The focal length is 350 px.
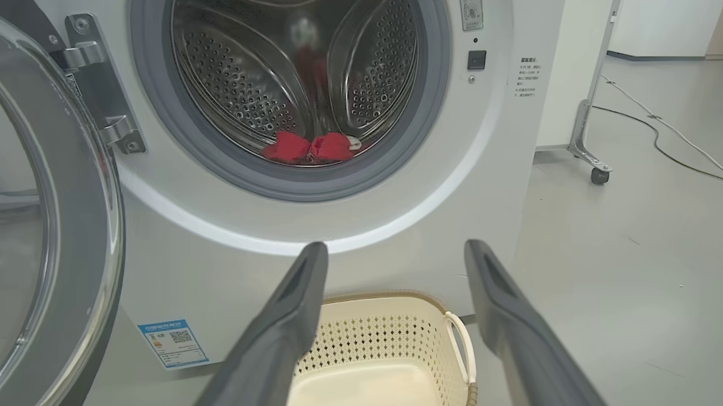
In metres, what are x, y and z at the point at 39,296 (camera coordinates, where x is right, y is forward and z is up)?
(-0.228, 0.263, -0.066)

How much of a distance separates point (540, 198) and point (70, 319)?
974 millimetres

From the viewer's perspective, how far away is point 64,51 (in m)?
0.289

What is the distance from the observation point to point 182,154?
389 mm

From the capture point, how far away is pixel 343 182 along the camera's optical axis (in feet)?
1.399

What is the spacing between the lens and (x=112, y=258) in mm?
278

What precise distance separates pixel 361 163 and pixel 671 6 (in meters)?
3.078

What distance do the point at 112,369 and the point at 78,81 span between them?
0.471 meters

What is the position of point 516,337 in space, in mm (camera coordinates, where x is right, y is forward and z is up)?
(29, 65, -25)

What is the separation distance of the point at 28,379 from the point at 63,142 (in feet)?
0.520

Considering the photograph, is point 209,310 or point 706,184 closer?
point 209,310

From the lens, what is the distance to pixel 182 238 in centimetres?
42.1

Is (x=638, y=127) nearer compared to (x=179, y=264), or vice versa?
(x=179, y=264)

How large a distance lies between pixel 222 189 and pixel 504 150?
1.099 feet

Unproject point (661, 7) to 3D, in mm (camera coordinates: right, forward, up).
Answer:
(2091, 2185, 1368)

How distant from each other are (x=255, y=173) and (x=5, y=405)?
0.266 metres

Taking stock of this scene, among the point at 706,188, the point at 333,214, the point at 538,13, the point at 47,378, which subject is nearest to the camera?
the point at 47,378

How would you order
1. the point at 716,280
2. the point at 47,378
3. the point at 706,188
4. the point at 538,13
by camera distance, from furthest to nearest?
the point at 706,188
the point at 716,280
the point at 538,13
the point at 47,378

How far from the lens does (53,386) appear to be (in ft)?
0.770

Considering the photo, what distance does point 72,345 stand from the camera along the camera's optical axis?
26.6 cm

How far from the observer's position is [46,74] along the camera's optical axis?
0.201 m

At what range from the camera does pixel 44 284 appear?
10.39 inches

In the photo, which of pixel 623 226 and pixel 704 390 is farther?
pixel 623 226
